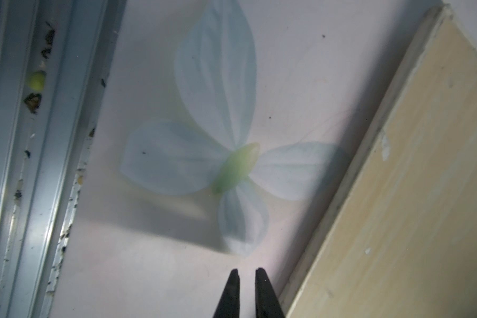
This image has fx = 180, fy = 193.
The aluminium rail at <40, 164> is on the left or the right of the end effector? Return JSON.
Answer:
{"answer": "left"}
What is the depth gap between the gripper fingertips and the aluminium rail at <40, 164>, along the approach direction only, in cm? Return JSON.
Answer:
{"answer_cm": 0.9}
